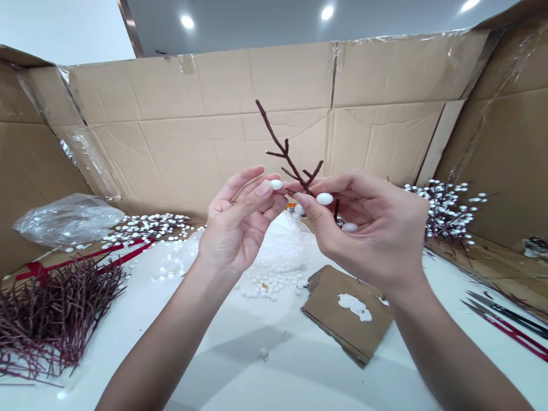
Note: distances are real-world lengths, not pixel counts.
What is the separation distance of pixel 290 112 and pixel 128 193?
659 millimetres

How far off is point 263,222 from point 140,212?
73.8cm

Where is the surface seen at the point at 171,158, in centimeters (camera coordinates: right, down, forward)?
(-33.3, -20.4, 57.4)

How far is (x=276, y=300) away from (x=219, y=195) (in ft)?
0.994

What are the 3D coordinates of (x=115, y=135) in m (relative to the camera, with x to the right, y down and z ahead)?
(-0.476, -0.279, 0.517)

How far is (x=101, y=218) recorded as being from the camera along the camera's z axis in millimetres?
526

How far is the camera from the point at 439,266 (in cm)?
42.7

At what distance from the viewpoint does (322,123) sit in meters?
0.533

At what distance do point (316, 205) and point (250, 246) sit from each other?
8.0cm

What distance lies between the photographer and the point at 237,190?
0.571ft

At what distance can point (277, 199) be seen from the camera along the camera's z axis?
0.159m

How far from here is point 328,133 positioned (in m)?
0.553

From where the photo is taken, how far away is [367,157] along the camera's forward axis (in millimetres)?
607

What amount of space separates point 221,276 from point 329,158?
568mm

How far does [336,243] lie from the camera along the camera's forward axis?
11.5 cm

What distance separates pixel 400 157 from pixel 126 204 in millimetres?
984

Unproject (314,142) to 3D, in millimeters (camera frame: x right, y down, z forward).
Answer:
(122, -253, 564)

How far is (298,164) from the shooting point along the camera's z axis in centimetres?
60.8
